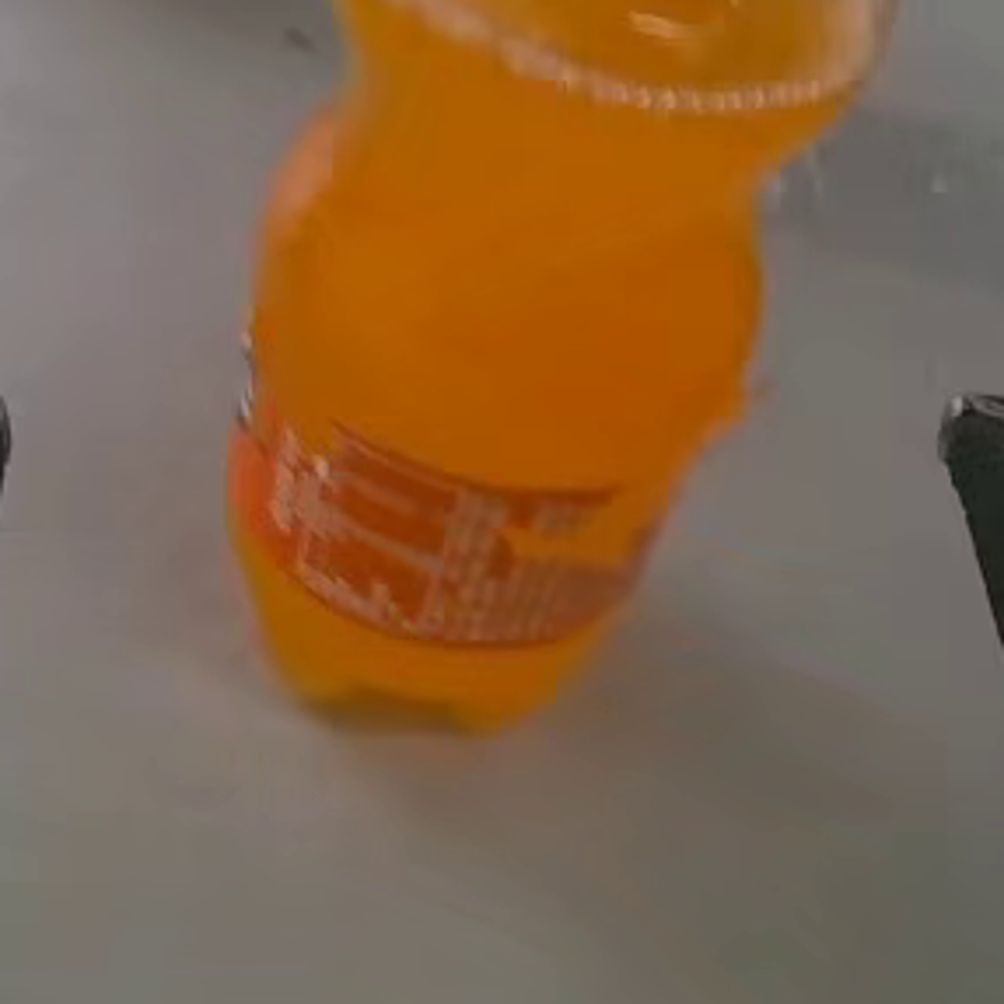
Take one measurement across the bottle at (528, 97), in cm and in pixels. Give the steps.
Real size ≈ 4.2 cm
Edge pixels: (349, 65), (804, 147)
Apparent size = sqrt((804 - 349)^2 + (147 - 65)^2) = 462 px
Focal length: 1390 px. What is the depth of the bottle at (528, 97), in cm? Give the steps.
Distance = focal length * real size / apparent size = 1390 * 4.2 / 462 = 12.6 cm
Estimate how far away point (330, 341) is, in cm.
14.7
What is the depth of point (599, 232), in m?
0.129
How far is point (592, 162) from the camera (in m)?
0.121
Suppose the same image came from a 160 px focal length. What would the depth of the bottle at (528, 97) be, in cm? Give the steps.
Distance = focal length * real size / apparent size = 160 * 4.2 / 462 = 1.5 cm
